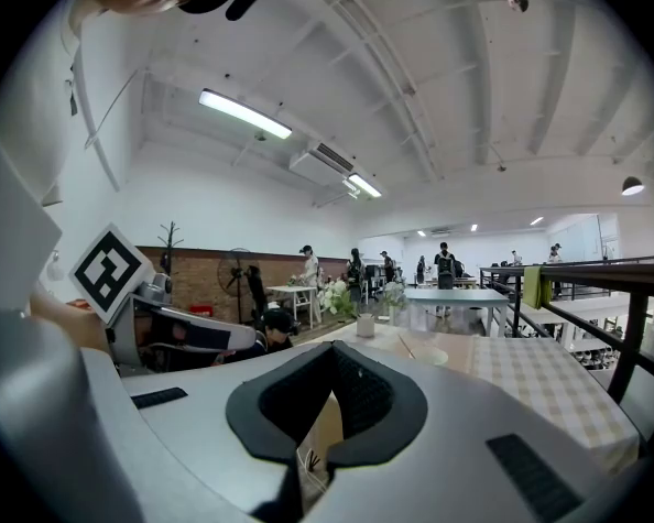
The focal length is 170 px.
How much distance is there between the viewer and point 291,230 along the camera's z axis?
3.218 m

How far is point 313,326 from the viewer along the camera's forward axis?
260.6cm

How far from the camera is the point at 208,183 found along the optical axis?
2.125 meters

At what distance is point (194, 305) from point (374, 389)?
8.891 ft

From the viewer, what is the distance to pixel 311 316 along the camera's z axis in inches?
102.19

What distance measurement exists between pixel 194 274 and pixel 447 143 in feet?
14.960

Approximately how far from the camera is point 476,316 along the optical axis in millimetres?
2199

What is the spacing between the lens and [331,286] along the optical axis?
708 millimetres

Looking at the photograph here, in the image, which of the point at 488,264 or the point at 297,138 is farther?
the point at 488,264

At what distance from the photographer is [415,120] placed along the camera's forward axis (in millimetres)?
1720

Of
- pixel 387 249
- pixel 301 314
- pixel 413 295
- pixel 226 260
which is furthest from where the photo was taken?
pixel 387 249

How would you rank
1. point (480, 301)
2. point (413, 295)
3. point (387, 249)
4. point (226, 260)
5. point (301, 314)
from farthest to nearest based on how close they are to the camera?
point (387, 249)
point (301, 314)
point (226, 260)
point (413, 295)
point (480, 301)

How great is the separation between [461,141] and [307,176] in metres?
2.806

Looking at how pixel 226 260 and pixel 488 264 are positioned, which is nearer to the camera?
pixel 226 260

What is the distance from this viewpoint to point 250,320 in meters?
2.279

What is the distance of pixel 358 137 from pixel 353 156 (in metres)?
0.480

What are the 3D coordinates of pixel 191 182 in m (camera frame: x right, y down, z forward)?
(-2.000, -1.156, 1.937)

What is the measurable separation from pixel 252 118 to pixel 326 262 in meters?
3.027

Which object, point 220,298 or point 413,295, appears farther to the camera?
point 220,298

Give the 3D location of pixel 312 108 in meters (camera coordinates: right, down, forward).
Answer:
(-0.218, -2.027, 1.747)

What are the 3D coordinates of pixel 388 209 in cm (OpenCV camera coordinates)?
(159.1, -136.1, 408.6)

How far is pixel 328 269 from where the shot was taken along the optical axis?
3.892 meters

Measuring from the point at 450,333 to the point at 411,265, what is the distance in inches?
109.76
